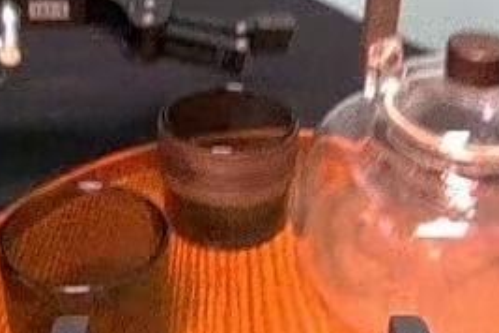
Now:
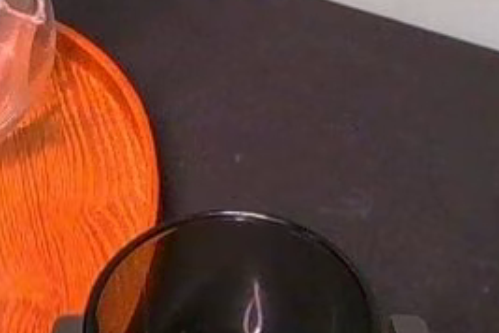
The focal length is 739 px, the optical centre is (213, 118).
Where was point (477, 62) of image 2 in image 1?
out of view
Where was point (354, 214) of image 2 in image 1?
out of view
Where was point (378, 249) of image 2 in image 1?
out of view
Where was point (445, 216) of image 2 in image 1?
out of view
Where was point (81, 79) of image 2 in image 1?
out of view
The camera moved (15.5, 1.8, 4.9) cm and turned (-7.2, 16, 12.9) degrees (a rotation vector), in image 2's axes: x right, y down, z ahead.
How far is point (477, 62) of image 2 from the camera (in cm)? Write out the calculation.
In image 1: out of view, so can't triangulate
Depth by eye ≈ 34.5 cm
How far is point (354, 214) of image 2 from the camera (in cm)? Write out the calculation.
In image 1: out of view, so can't triangulate
Depth by eye ≈ 26.7 cm
